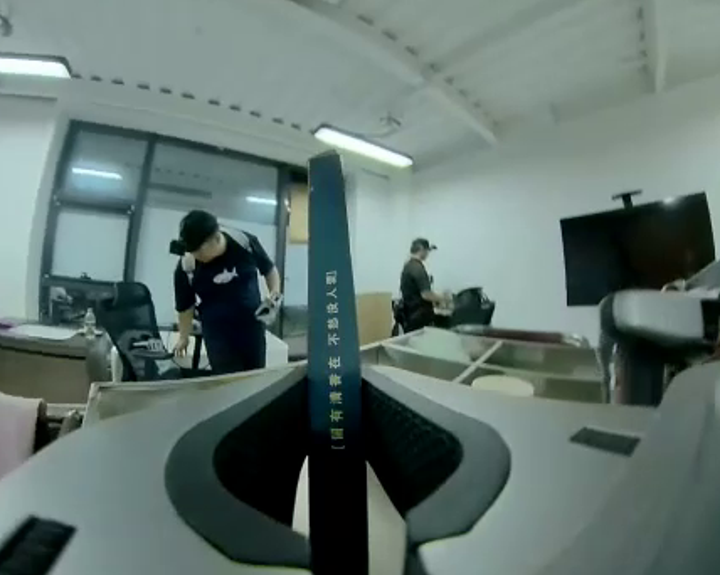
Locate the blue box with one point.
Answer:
[333,298]

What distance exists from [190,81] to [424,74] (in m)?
2.280

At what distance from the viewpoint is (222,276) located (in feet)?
4.217

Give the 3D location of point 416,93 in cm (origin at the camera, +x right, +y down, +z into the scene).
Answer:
(63.1, -196.9, 212.6)

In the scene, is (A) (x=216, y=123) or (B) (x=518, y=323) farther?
(B) (x=518, y=323)

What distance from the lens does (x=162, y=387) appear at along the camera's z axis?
0.901ft

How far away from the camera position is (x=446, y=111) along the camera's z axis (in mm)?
2432

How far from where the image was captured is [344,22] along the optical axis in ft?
3.757

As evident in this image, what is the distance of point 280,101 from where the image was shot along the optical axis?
219.6cm

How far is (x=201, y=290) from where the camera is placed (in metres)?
1.274

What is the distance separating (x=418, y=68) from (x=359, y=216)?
230.7 centimetres

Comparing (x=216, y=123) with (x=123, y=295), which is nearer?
(x=123, y=295)

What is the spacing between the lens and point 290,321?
3.451 metres

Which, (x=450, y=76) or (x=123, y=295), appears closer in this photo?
(x=123, y=295)

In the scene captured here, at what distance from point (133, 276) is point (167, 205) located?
0.881 metres

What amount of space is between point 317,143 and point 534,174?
2.889 metres

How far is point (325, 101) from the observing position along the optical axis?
225.0 centimetres

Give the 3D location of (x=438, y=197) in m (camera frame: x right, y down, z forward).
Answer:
(1.222, -1.346, 3.661)
